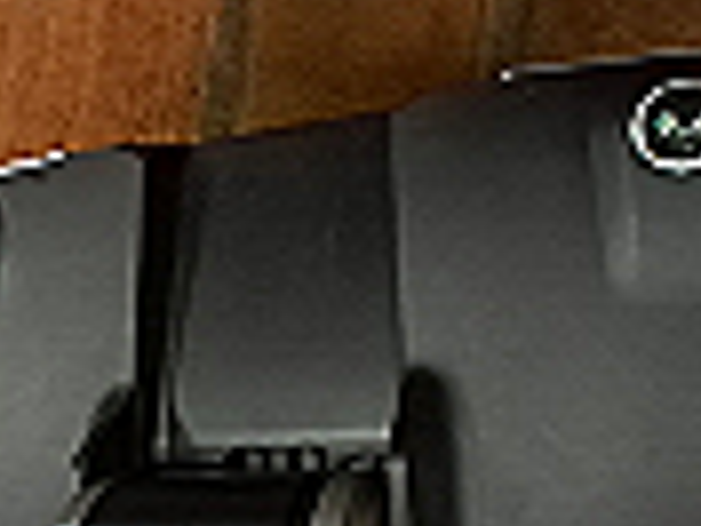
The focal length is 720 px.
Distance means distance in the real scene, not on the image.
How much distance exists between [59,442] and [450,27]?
542 millimetres

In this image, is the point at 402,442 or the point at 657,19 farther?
the point at 657,19

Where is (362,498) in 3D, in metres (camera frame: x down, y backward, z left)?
(0.126, -0.383, -0.007)

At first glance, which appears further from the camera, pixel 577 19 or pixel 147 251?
pixel 577 19

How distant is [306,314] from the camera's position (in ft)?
1.63

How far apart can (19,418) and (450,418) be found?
31.8 cm

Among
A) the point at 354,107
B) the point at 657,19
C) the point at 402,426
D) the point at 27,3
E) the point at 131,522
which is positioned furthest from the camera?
the point at 27,3

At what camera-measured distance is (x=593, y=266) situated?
410mm

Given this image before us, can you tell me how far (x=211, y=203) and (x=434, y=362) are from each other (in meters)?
0.22

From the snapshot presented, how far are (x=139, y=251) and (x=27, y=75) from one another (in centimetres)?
52.6

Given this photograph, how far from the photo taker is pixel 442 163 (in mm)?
456

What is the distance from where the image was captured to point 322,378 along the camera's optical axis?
0.48 metres

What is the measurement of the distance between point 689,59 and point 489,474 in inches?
10.65

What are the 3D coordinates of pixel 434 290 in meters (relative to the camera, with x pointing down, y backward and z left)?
(0.017, -0.438, -0.051)

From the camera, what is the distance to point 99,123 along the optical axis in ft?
2.92

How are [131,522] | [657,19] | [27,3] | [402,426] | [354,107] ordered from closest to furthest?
[131,522] → [402,426] → [657,19] → [354,107] → [27,3]

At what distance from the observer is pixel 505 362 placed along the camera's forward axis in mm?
413

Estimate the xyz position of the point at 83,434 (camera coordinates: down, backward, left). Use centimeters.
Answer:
(11.9, -51.0, 18.4)

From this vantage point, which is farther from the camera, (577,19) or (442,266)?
(577,19)

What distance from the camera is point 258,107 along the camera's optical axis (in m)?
0.82

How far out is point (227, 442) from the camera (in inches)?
19.48

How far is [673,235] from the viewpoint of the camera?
398 mm

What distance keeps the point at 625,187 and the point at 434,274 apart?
0.407 feet
